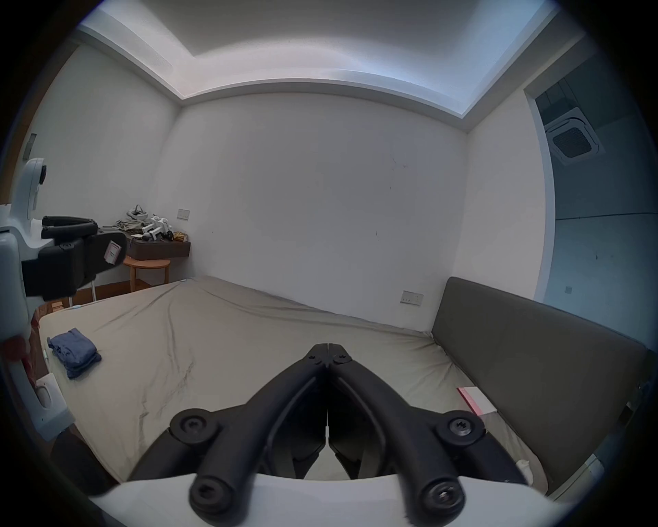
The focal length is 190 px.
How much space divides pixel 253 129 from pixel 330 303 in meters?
1.671

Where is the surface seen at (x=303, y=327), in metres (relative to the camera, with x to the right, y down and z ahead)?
(-0.155, 0.377, 1.113)

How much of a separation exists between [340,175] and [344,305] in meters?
0.996

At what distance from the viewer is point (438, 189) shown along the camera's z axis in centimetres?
133.1

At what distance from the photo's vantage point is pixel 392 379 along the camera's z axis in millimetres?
748

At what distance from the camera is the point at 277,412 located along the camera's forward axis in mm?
53

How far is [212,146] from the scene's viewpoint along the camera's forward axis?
1.452m

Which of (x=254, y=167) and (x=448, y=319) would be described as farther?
(x=254, y=167)

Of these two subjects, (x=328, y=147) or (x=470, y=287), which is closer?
(x=470, y=287)

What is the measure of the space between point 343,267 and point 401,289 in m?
0.482

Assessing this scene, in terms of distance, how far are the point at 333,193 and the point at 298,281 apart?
2.374 ft

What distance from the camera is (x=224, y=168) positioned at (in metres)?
1.459

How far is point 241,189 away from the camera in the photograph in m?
1.461

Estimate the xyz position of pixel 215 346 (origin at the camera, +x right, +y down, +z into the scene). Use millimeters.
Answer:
(-482, 349, 683)

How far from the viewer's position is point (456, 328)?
1053 mm

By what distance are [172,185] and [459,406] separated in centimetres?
283.1

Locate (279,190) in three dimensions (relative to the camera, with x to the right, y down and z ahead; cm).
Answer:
(-39.5, -57.9, 143.7)

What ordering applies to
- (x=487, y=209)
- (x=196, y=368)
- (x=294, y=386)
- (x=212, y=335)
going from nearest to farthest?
(x=294, y=386)
(x=196, y=368)
(x=212, y=335)
(x=487, y=209)

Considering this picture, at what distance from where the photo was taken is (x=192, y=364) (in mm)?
521

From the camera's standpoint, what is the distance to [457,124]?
1.198 m

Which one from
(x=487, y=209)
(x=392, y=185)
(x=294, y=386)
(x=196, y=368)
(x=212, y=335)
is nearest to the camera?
(x=294, y=386)

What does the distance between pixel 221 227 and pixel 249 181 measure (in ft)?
1.521

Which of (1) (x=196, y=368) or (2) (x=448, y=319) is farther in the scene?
(2) (x=448, y=319)
